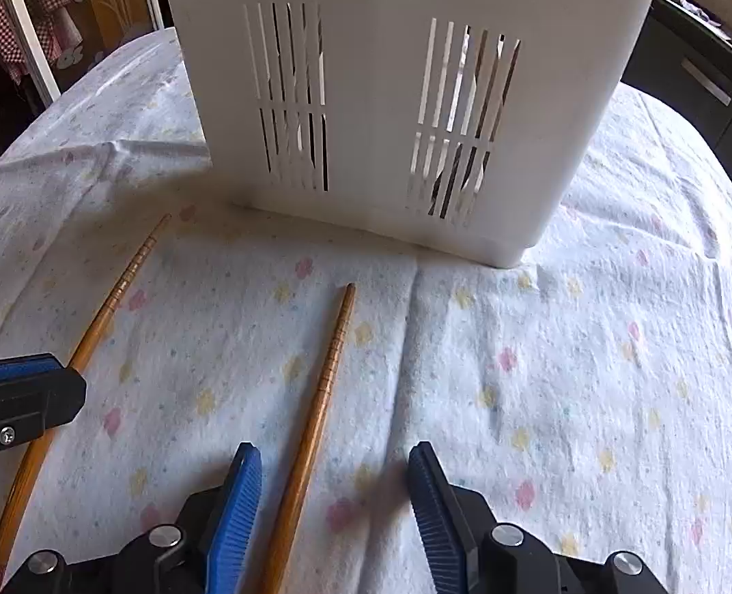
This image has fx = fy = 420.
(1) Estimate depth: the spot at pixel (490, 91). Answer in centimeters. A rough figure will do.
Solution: 11cm
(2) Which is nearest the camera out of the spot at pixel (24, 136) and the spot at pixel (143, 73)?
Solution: The spot at pixel (24, 136)
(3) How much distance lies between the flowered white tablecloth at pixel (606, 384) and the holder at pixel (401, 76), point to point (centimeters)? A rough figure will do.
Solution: 13cm
